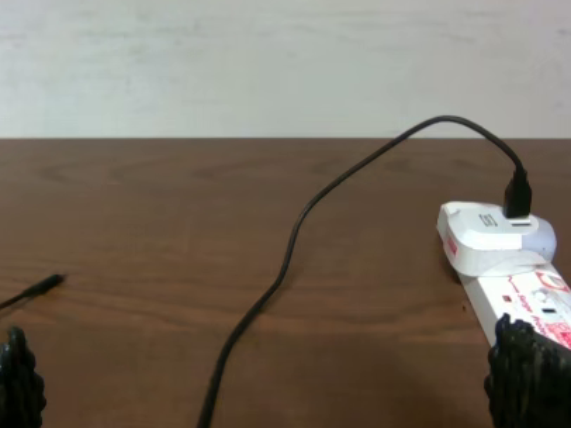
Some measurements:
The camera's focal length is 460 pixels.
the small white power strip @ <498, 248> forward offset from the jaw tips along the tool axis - 20.2 centimetres
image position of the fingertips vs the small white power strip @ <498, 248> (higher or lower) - Lower
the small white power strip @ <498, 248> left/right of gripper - Right
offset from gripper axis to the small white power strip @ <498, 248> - 16.6 centimetres to the right, 8.2 centimetres down
